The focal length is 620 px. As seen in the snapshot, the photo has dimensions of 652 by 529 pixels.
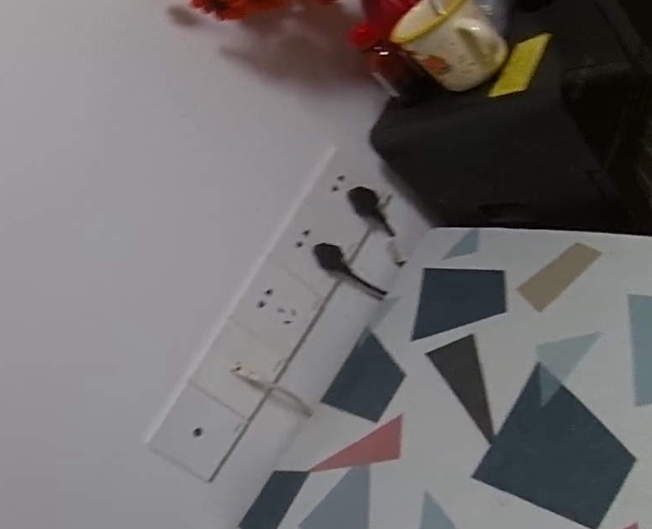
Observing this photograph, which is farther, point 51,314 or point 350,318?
point 350,318

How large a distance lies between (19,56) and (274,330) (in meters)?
0.417

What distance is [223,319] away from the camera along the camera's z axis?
2.287ft

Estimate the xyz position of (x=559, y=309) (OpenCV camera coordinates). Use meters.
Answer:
(0.213, 0.030, 0.545)

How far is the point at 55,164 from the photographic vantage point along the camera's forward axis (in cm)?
60.5

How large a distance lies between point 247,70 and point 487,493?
20.12 inches

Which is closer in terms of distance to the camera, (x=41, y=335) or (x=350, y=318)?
(x=41, y=335)

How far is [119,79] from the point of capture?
63.7 centimetres

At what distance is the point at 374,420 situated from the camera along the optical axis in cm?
64.4

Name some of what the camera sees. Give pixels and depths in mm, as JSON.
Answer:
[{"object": "patterned board", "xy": [618, 362], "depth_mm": 456}]

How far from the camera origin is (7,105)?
22.82 inches

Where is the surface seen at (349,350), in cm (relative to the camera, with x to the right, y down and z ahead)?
(2.9, 10.4, 76.9)

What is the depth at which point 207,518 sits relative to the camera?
690 millimetres

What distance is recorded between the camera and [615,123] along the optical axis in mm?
536

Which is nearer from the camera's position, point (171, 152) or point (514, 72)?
point (514, 72)

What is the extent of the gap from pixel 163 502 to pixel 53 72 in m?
0.497

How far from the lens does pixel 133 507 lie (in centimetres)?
64.7

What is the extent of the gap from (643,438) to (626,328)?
4.04 inches
